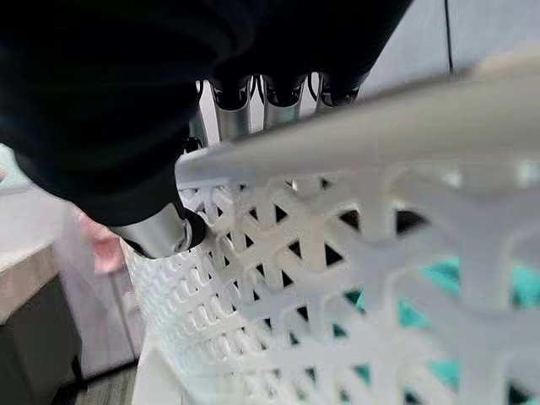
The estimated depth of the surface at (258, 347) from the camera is 11.3 centimeters.
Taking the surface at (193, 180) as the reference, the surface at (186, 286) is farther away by 4.1 centimeters.
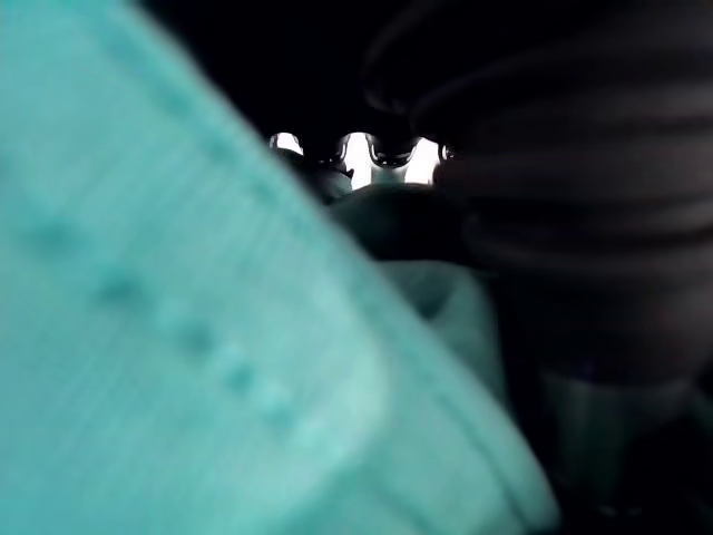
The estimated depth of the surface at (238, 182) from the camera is 7.3 centimeters.
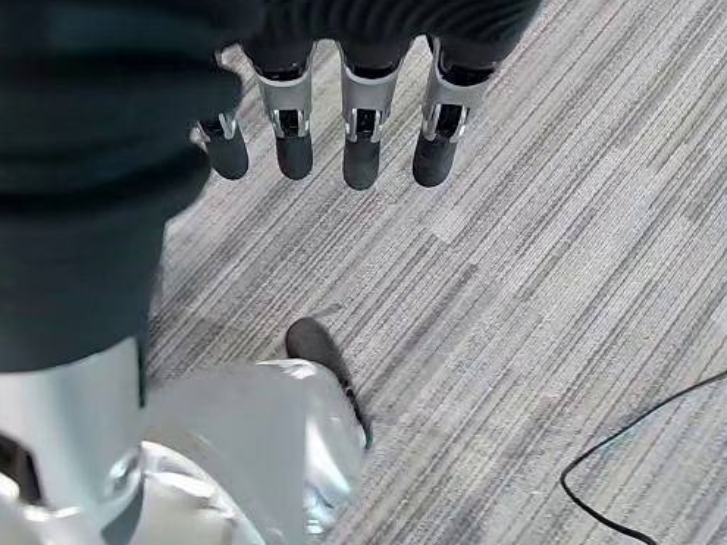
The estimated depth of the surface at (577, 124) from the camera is 67.3 centimeters.
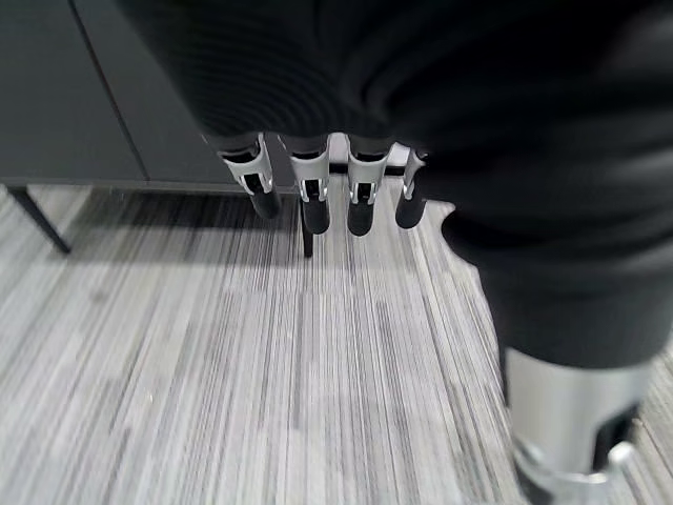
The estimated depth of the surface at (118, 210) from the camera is 83.9 centimeters.
